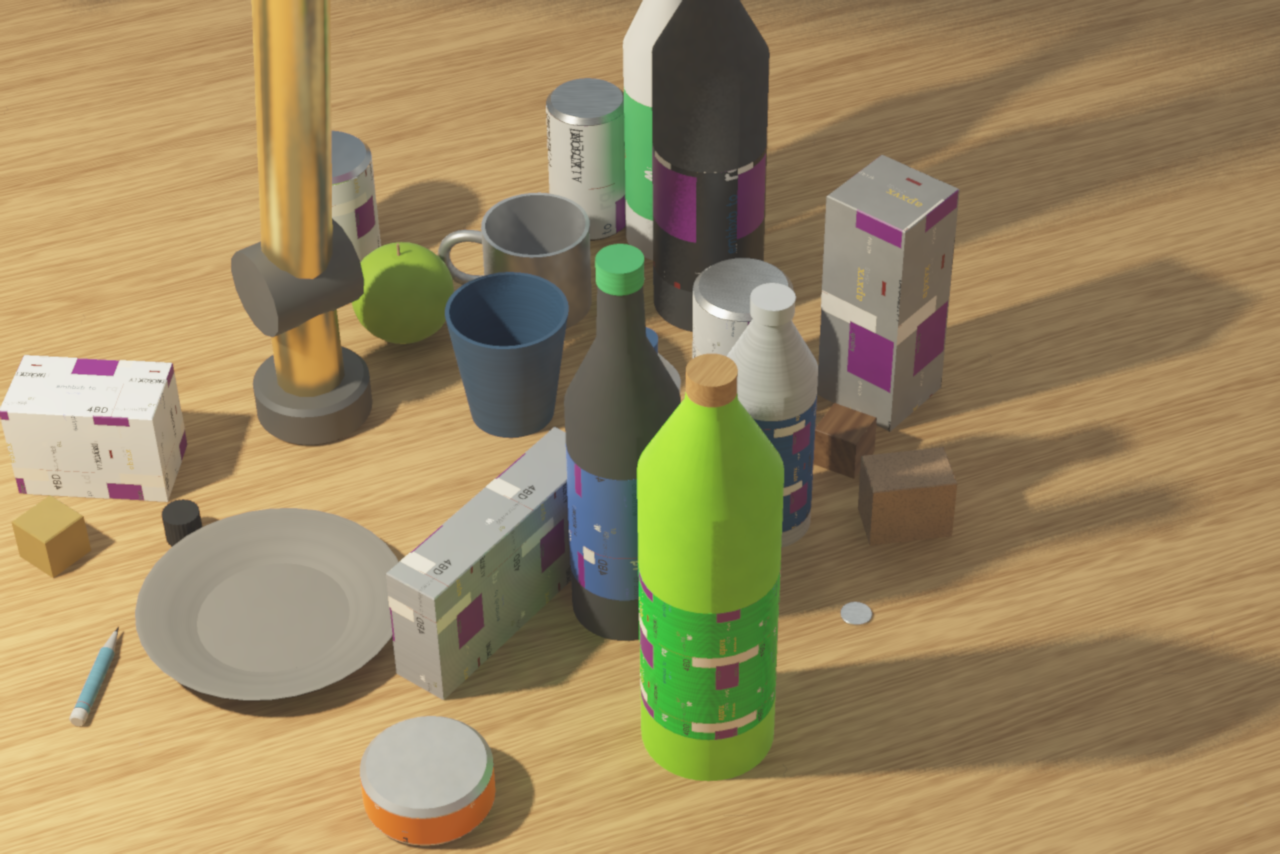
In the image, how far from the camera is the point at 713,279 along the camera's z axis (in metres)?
1.795

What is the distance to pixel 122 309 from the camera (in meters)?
1.953

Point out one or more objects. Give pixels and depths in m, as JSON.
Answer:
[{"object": "plate", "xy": [267, 604], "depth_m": 1.695}, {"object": "cup", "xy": [509, 374], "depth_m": 1.776}]

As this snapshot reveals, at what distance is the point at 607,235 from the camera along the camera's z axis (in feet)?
6.596

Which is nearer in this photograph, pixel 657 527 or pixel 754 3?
pixel 657 527

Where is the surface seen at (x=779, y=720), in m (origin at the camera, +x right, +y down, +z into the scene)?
(0.093, 0.195, 1.614)

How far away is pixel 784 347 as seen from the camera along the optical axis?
64.39 inches

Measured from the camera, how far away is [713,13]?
1756 millimetres

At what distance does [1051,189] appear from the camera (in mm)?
2063

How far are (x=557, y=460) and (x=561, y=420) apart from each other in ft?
0.594

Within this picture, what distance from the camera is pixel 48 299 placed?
196.3cm

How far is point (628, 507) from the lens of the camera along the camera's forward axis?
1587 mm

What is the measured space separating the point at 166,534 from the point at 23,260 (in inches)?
14.93

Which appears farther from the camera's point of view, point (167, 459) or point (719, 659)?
point (167, 459)

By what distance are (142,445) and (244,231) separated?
0.337 metres

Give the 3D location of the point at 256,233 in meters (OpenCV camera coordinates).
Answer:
(-0.320, -0.162, 2.028)

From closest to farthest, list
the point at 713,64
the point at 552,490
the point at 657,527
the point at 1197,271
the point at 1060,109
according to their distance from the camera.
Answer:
the point at 657,527, the point at 552,490, the point at 713,64, the point at 1197,271, the point at 1060,109

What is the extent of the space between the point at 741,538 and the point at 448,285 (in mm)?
529
